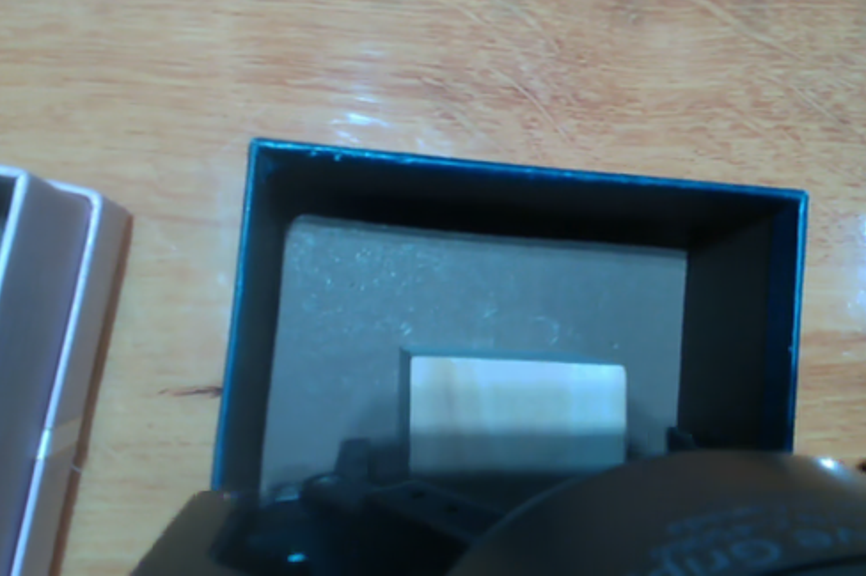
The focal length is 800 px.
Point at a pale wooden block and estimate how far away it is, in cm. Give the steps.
Pixel: (526, 417)
Edge pixels: (408, 414), (624, 417)
Size in the image = √((624 − 408)² + (417 − 414)²) = 216 px
Physical size ≈ 5.7 cm
Distance from the camera = focal length × physical size ÷ size in the image = 800 × 5.7 ÷ 216 = 21.1 cm
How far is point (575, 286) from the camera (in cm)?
27.7
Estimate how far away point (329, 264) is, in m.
0.276
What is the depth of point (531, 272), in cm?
27.7
